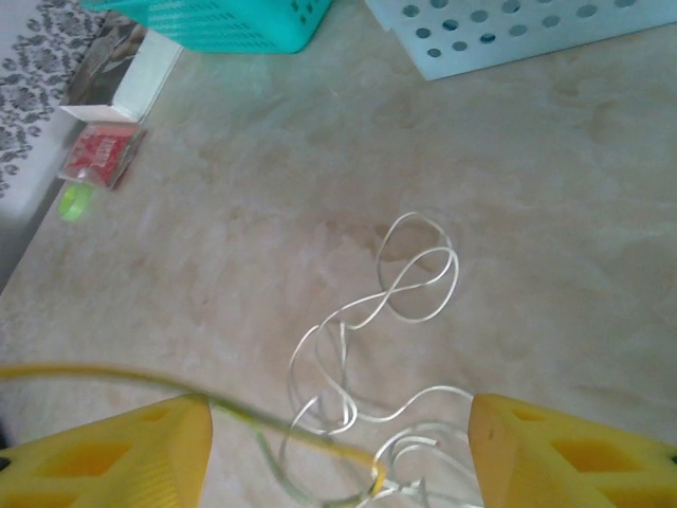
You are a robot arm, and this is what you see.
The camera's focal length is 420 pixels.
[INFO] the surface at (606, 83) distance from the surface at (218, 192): 0.268 m
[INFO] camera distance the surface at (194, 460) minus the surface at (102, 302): -0.294 m
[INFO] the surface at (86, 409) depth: 0.330 m
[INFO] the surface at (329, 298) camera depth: 0.238 m
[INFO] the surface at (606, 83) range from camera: 0.194 m
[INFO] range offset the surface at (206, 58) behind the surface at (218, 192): 0.101 m
